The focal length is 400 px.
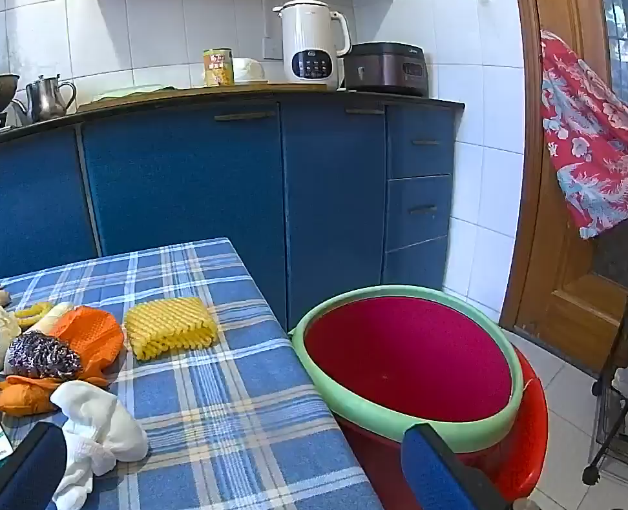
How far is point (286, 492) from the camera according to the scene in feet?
0.643

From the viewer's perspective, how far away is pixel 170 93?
0.743 metres

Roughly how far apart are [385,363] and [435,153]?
102.8cm

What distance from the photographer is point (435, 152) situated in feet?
4.376

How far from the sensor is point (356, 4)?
1.529 meters

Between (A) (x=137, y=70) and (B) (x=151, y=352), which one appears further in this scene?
(A) (x=137, y=70)

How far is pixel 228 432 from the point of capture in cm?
23.9

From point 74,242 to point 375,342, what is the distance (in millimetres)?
614

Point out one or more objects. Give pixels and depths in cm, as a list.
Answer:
- white cloth wad [99, 443]: 18.4 cm

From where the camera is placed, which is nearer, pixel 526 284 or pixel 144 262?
pixel 144 262

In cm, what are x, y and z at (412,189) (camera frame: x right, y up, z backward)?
(33.6, 22.5, -130.6)

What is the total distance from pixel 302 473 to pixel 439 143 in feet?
4.349

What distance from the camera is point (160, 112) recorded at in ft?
2.441

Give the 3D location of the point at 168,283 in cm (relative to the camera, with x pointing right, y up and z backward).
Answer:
(-17.4, -3.3, -45.6)

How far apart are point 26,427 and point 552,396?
4.258ft

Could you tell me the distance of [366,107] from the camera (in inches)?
42.66

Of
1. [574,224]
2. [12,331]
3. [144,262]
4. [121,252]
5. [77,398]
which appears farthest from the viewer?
[574,224]

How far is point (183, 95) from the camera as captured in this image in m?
0.749
